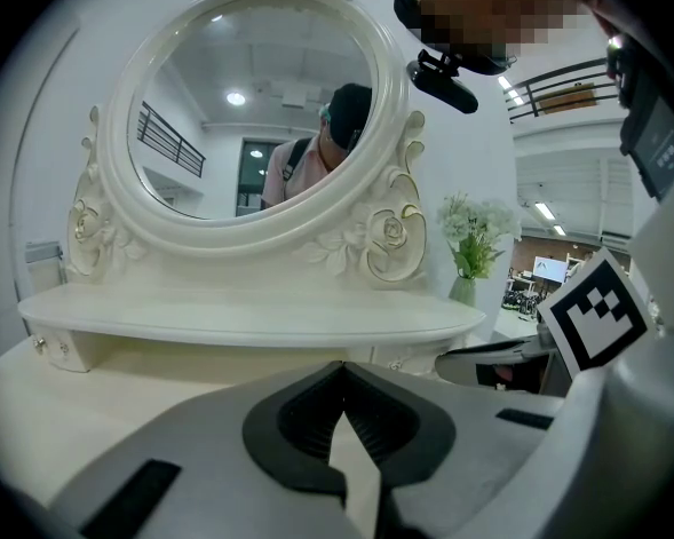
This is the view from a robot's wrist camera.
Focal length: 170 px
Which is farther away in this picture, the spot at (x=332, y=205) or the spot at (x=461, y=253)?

The spot at (x=461, y=253).

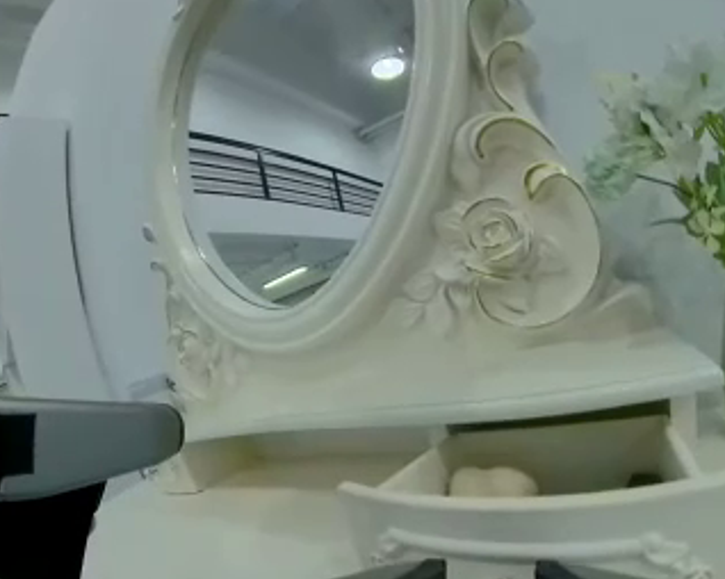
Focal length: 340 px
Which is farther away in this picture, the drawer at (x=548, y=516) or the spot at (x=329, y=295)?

The spot at (x=329, y=295).

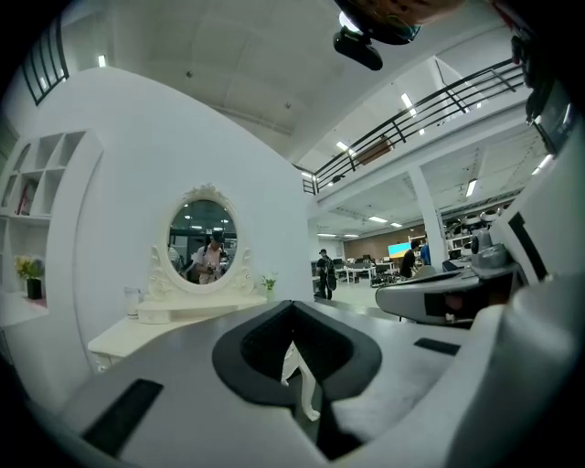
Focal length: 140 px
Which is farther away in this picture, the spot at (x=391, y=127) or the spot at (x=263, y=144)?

The spot at (x=391, y=127).

